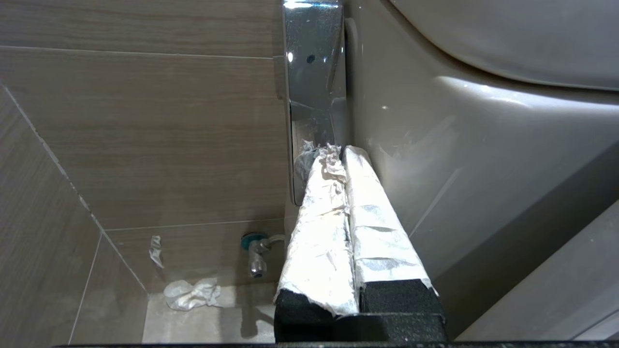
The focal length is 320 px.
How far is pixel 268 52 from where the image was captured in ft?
1.137

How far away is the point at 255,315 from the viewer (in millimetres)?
726

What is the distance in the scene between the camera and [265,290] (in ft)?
2.501

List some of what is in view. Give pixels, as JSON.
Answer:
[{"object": "chrome flush lever", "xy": [314, 86]}]
